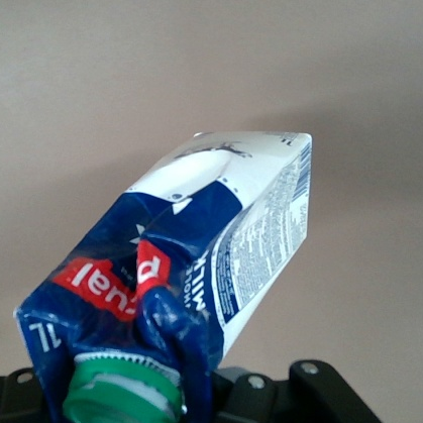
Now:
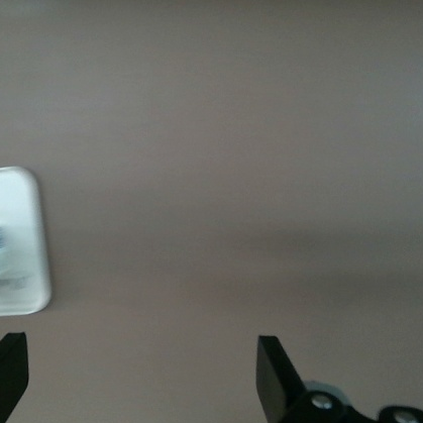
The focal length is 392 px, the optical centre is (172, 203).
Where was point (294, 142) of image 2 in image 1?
[169, 110]
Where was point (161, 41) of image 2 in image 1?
out of view
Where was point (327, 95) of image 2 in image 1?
[193, 35]
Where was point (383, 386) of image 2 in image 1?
[348, 356]
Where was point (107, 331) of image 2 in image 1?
hidden
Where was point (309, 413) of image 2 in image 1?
on the gripper
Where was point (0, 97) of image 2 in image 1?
out of view
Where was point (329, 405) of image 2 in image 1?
on the gripper
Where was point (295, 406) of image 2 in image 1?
on the gripper
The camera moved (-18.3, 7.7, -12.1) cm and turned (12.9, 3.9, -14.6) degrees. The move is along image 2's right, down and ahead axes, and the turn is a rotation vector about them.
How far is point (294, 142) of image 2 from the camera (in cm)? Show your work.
Match in image 1: (169, 110)
Lens distortion: small
With the camera's turn undone = (169, 110) rotated by (-12.9, -3.9, 14.6) degrees = (155, 198)
Shift in x = 155 - 294 = -139 px
Pixels from centre = 155 - 172 = -17 px
Depth = (focal length · move right - pixels from centre · move ahead) / shift = (392 · (-18.3) - (-17) · (-12.1)) / (-139) = (-7173.6 - 205.7) / (-139) = -7379.3 / (-139) = 53.1 cm
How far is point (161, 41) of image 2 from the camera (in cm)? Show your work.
Match in image 1: out of view, so can't triangulate
Depth by eye ≈ 52.8 cm
